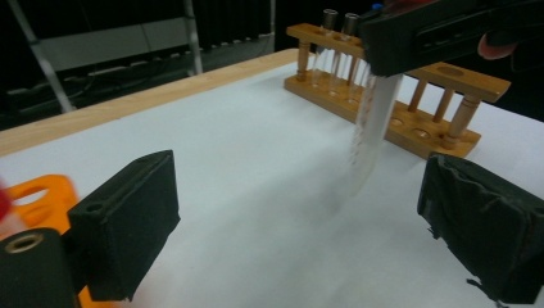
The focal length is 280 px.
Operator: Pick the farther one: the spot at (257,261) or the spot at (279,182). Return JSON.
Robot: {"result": "spot at (279,182)"}
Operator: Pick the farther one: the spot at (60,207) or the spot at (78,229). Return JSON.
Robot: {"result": "spot at (60,207)"}
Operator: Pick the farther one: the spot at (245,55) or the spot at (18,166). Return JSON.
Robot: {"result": "spot at (245,55)"}
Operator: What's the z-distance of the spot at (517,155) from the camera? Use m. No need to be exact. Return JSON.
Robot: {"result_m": 0.30}
